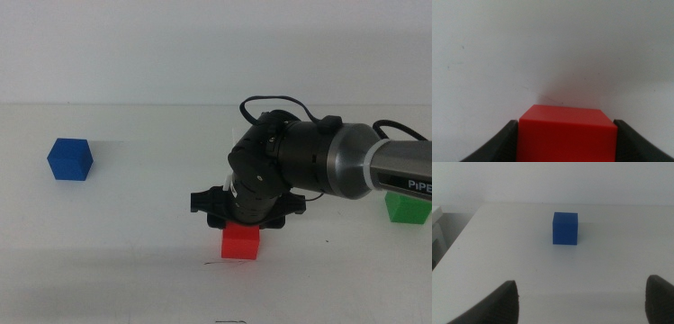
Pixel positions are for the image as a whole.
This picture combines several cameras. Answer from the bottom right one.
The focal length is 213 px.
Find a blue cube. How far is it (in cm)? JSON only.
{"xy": [565, 228], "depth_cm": 41.5}
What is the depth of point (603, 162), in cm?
56.6
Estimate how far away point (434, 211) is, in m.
0.556
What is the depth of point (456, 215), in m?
0.620
